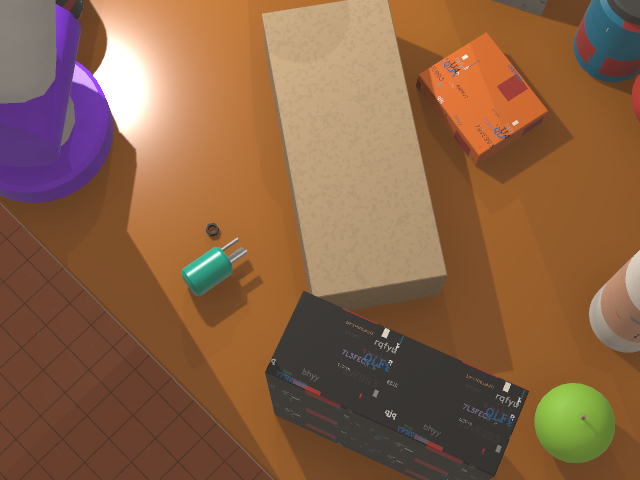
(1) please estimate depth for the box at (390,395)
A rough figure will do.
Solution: Approx. 0.73 meters
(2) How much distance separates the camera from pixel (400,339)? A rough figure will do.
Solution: Approx. 0.74 meters
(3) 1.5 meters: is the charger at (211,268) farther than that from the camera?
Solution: No
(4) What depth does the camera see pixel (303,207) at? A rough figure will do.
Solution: Approx. 0.90 meters
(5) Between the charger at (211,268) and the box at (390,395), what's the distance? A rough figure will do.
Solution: Approx. 0.25 meters
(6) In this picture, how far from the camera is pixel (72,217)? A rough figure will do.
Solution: Approx. 0.97 meters
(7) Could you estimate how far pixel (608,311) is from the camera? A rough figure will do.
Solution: Approx. 0.89 meters
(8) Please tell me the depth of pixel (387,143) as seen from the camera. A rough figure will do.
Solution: Approx. 0.92 meters
